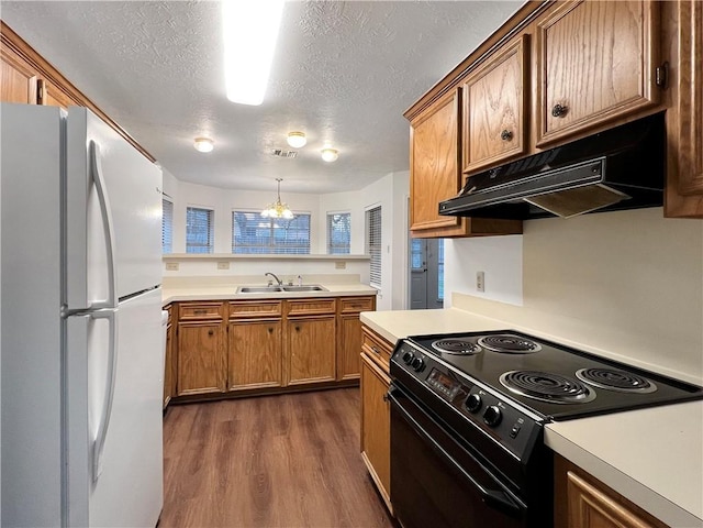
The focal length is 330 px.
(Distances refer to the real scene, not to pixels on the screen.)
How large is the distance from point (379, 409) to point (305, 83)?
1.96m

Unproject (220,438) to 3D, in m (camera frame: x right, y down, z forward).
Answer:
(-0.93, 1.24, 2.35)

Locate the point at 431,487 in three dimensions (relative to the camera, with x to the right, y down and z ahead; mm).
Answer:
(280, 785, 1162)

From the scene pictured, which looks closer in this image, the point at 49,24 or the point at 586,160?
the point at 586,160

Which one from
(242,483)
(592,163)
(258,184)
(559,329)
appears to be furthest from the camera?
(258,184)

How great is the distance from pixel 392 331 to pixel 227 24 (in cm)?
159

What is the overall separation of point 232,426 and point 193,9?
2586 mm

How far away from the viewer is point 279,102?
2346 mm

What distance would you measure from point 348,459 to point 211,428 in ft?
3.59

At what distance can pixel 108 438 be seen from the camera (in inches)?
40.3

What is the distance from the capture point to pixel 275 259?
369cm

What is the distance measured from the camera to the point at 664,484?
1.87ft

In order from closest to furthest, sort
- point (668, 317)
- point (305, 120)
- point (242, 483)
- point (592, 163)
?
point (592, 163) → point (668, 317) → point (242, 483) → point (305, 120)

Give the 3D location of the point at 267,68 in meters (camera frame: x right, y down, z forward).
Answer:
(-0.45, -1.05, 1.77)

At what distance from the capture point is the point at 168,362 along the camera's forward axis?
2.72 meters

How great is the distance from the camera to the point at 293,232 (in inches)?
258

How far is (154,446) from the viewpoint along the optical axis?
1482mm

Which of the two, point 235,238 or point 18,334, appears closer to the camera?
point 18,334

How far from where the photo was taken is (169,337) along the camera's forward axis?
8.87 feet

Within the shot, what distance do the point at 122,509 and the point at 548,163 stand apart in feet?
6.03

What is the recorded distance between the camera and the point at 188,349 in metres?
2.84

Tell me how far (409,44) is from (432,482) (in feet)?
6.36

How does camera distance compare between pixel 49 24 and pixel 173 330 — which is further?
pixel 173 330
